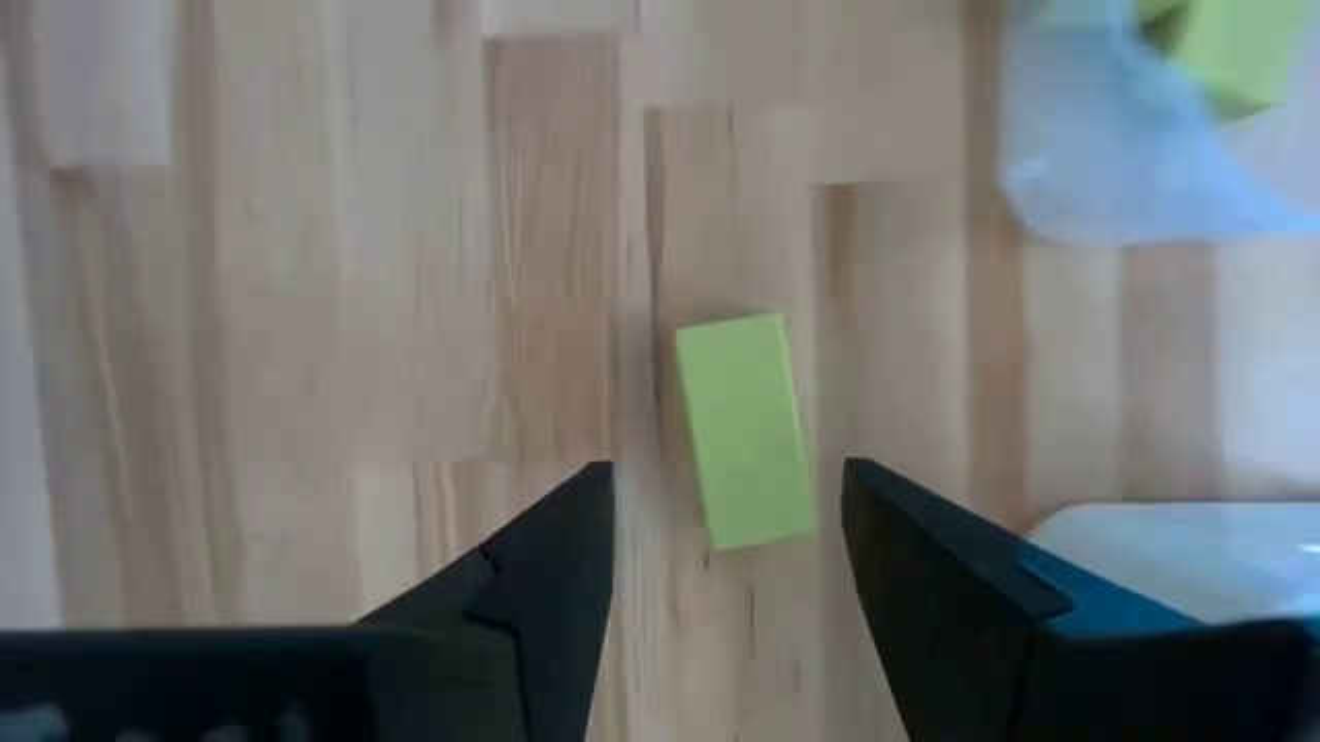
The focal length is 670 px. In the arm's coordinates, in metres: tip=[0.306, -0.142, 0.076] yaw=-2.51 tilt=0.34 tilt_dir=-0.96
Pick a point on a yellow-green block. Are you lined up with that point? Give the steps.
Yellow-green block: at (745, 429)
Spot straight below the gripper: (710, 434)
Error right in the picture ≈ 0.010 m
Error up in the picture ≈ 0.002 m
Picture right, in the arm's axes = (cos(yaw), sin(yaw)) = (cos(-2.51), sin(-2.51)) = (-0.807, -0.590)
Picture up, in the arm's axes = (-sin(yaw), cos(yaw)) = (0.590, -0.807)
Move = error right × picture right + error up × picture up = 0.010 × (-0.807, -0.590) + 0.002 × (0.590, -0.807) = (-0.007, -0.008) m
Target = tip + move = (0.306, -0.142) + (-0.007, -0.008) = (0.299, -0.150) m
Distance to move = √((-0.007)² + (-0.008)²) = 0.011 m
Lined up (within 0.02 m)? 0.011 < 0.02, so yes
